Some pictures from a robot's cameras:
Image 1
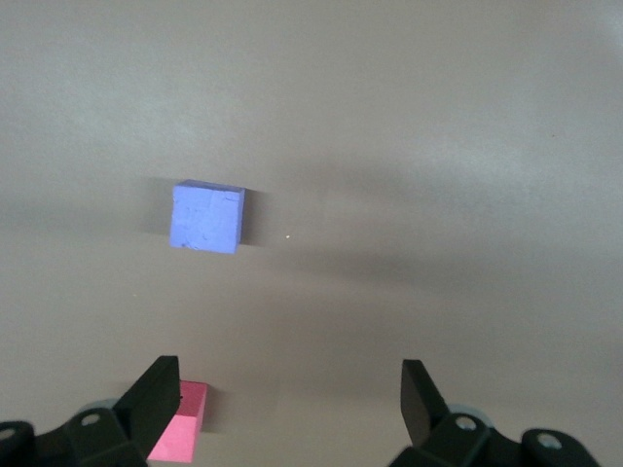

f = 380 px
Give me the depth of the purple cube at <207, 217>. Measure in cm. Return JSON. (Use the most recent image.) {"result_cm": 35.0}
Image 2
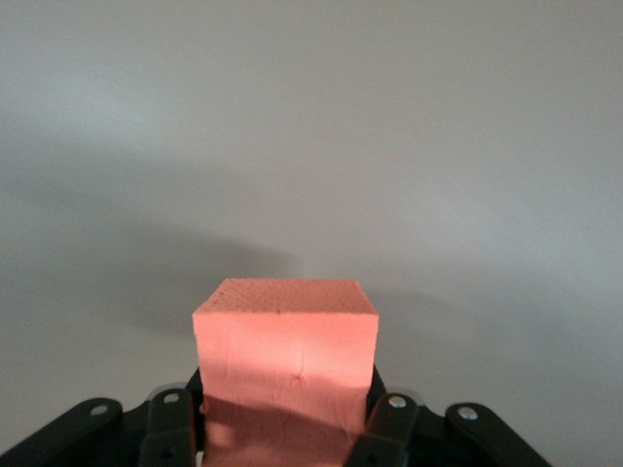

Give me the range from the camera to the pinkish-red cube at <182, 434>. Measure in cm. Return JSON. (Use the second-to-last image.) {"result_cm": 40.0}
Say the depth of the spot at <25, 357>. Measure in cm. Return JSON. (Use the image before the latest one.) {"result_cm": 42.3}
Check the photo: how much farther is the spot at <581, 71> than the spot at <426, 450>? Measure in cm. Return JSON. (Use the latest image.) {"result_cm": 12.9}
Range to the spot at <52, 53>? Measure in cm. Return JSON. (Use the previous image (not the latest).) {"result_cm": 35.8}
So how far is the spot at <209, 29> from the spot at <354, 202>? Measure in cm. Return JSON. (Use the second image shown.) {"result_cm": 14.0}
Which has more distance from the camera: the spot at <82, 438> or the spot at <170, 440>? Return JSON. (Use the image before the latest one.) {"result": "spot at <170, 440>"}
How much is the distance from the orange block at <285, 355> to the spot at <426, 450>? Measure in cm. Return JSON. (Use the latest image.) {"result_cm": 4.8}
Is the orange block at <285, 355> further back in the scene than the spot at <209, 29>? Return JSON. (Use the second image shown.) {"result": false}
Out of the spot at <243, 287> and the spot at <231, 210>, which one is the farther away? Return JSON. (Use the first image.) {"result": "spot at <243, 287>"}
